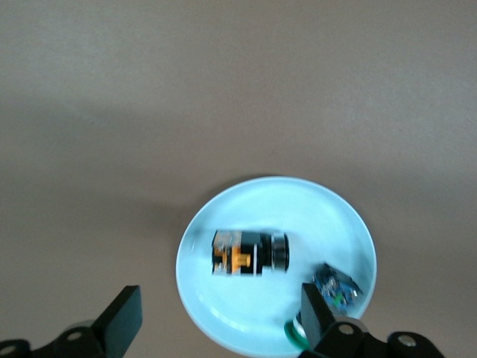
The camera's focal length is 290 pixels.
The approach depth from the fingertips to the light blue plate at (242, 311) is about 12 centimeters.
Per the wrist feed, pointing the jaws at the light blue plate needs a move down.
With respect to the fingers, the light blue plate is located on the right.
